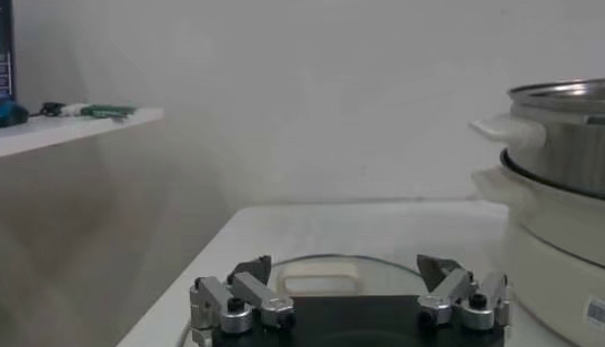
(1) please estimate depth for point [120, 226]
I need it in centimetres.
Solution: 82.8
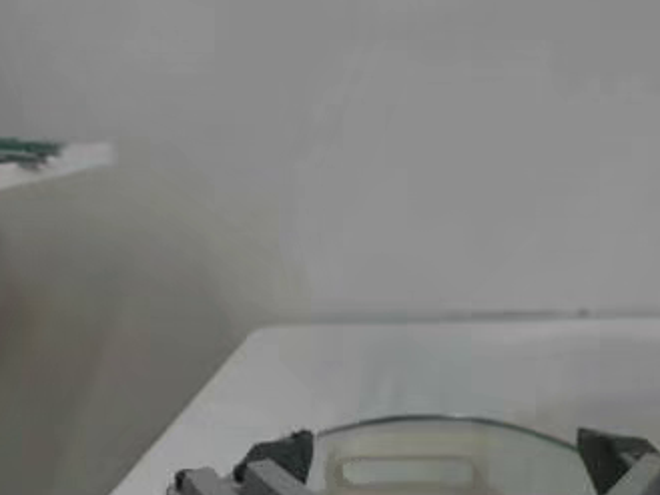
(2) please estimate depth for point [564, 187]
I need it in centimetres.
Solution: 63.8
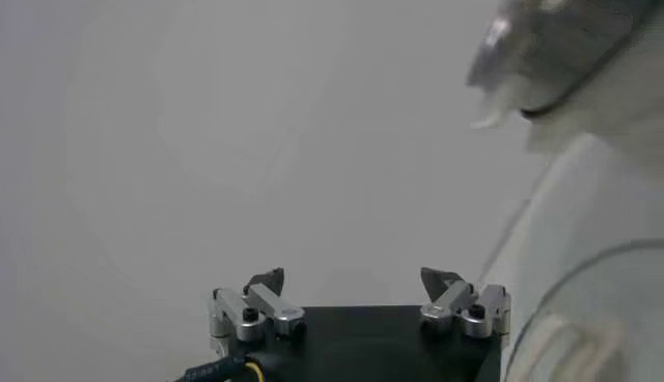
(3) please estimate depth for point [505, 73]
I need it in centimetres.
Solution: 29.5
